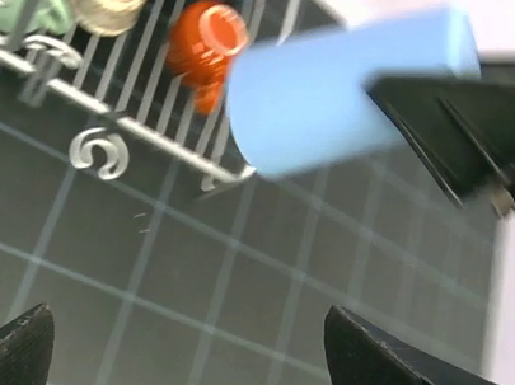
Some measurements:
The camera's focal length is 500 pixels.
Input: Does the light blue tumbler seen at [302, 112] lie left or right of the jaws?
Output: I'd say right.
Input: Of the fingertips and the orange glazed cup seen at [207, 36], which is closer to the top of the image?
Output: The orange glazed cup seen at [207, 36] is closer to the top edge than the fingertips.
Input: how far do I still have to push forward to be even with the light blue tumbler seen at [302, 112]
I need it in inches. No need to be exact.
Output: About 7 inches, forward only.
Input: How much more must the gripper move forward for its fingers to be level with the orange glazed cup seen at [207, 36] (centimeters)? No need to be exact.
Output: 40 centimeters more.
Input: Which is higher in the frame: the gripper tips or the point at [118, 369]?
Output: The gripper tips are higher in the frame.
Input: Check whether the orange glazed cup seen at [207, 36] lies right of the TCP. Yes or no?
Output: Yes.
